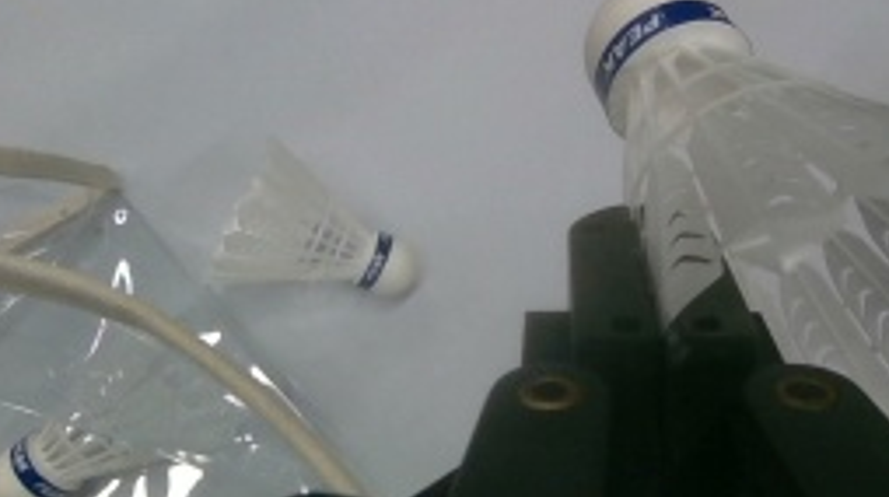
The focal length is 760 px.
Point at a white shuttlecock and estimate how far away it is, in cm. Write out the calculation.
Pixel: (295, 239)
Edges: (240, 206), (396, 293)
Size in the image = sqrt((396 - 240)^2 + (293 - 206)^2) = 179 px
Real size ≈ 7.7 cm
Depth = focal length * real size / size in the image = 760 * 7.7 / 179 = 32.7 cm
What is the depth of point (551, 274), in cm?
36.6
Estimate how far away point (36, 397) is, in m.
0.291
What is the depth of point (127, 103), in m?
0.337
